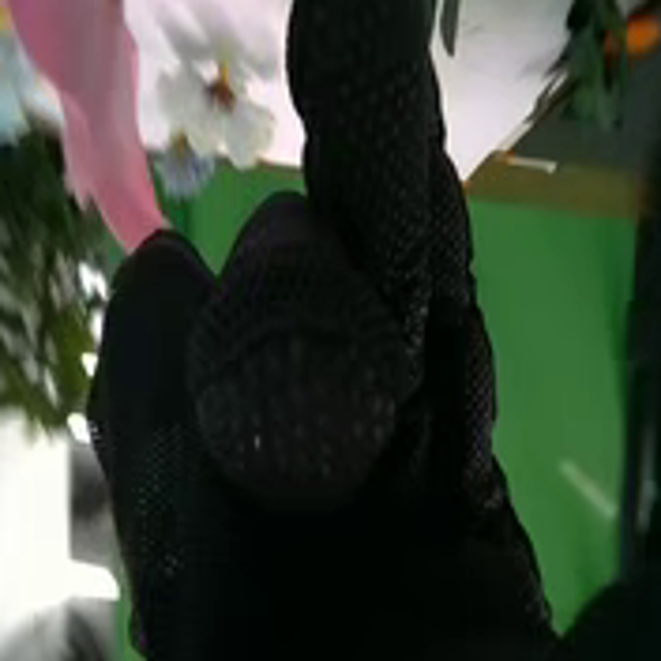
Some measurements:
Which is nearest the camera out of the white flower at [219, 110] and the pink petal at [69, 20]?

the pink petal

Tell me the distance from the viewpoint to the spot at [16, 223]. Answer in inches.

94.6 in

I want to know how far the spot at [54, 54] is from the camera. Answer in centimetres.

8.4 cm

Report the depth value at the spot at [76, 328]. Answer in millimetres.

2642 mm

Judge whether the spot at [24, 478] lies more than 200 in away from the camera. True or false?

false

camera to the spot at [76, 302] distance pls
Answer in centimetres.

263.1 cm

